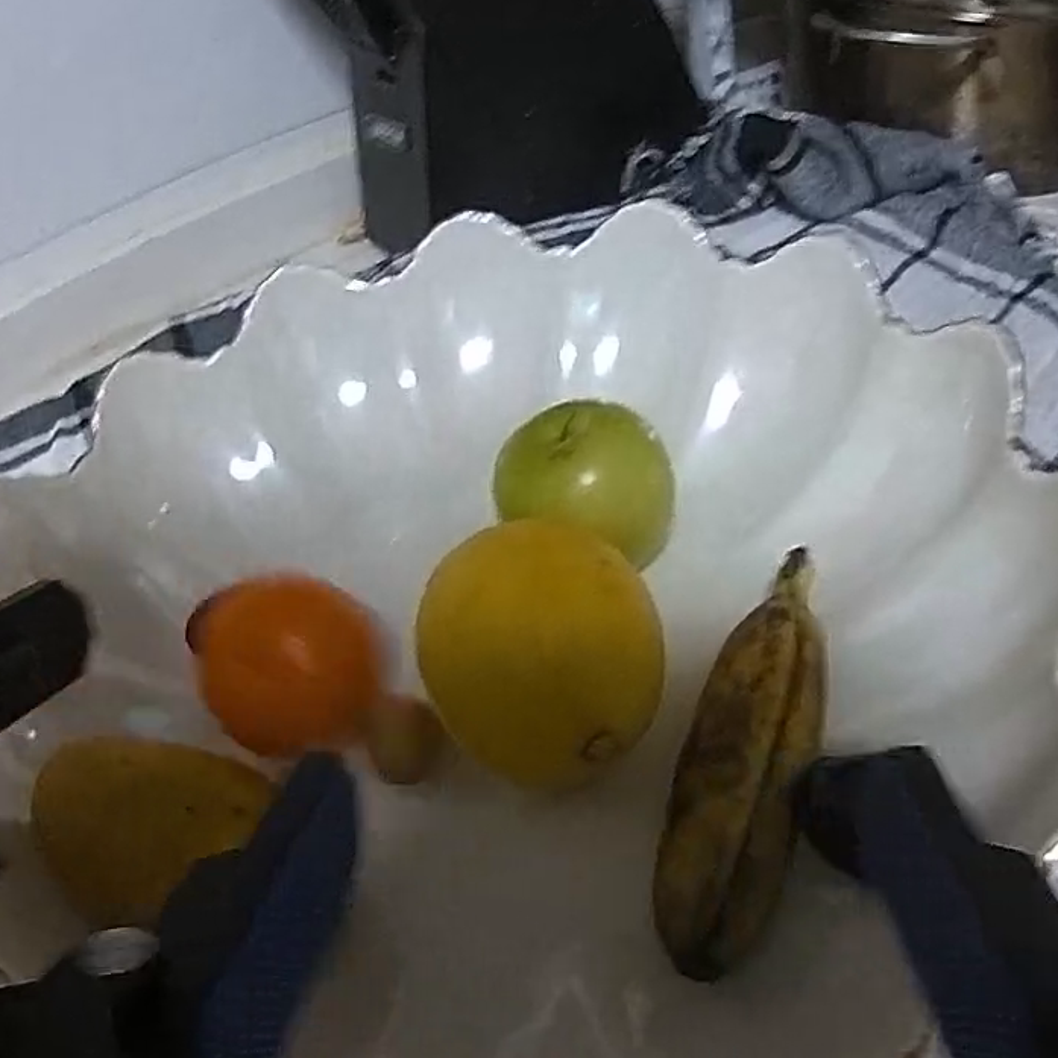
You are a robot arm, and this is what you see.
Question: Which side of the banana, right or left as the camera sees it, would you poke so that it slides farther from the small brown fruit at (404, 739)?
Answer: left

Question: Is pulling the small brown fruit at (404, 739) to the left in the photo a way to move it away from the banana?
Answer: yes

